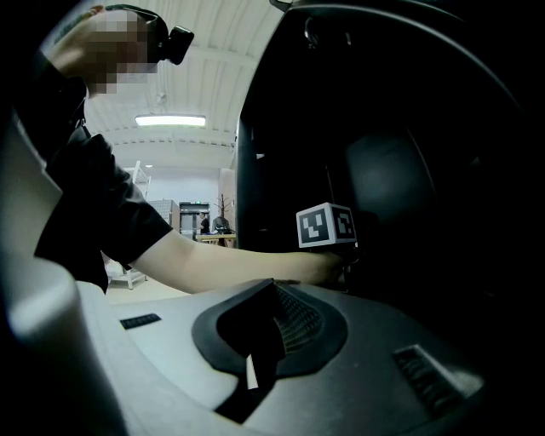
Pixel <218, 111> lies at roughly 1.8 m from the camera.
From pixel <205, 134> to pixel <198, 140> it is 0.3 m.
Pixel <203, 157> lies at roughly 2.6 m from the camera.
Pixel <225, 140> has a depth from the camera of 2.4 m.
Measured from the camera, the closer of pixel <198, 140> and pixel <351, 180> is pixel <351, 180>.
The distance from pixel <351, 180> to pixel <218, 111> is 2.5 m.
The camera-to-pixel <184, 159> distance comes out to 2.4 m.
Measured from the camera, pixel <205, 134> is 2.2 m away.
